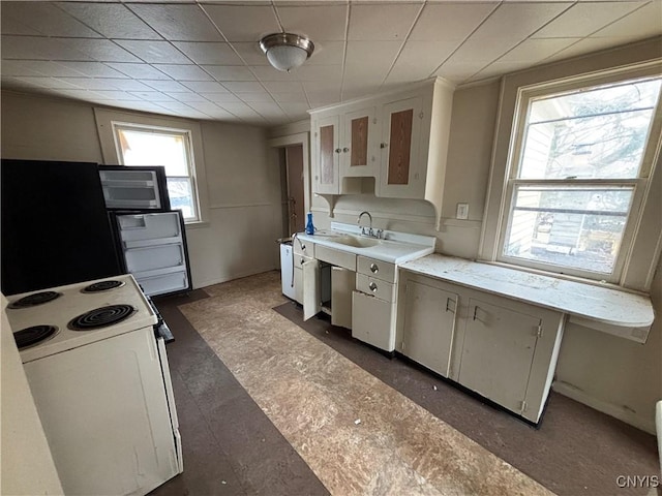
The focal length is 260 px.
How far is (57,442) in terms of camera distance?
3.44 ft

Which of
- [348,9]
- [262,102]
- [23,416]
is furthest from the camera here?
[262,102]

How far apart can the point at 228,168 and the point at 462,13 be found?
339 centimetres

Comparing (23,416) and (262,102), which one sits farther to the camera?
(262,102)

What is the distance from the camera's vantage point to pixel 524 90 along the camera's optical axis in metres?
1.87

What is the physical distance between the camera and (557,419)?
1.72 meters

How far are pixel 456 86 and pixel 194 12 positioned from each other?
1883mm

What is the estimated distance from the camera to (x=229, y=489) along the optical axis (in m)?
1.32

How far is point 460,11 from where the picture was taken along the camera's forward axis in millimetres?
1164

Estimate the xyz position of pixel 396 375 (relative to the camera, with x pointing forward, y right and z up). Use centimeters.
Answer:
(210, 52, -102)

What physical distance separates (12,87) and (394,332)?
152 inches

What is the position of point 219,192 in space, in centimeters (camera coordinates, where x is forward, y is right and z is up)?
(382, -162, 80)

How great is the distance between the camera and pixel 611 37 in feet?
4.62

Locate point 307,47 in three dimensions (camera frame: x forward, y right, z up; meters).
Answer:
(1.46, -0.13, 1.11)

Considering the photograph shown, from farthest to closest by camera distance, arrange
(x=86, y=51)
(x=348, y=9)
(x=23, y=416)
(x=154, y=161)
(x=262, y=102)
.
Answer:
(x=154, y=161) → (x=262, y=102) → (x=86, y=51) → (x=348, y=9) → (x=23, y=416)

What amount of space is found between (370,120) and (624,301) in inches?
84.7

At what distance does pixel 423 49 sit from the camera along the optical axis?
151 centimetres

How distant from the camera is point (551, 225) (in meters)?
1.91

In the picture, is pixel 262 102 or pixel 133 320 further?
pixel 262 102

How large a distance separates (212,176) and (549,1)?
368 cm

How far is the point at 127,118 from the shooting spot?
2979 mm

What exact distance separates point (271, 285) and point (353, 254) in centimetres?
197

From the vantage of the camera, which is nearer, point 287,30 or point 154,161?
point 287,30
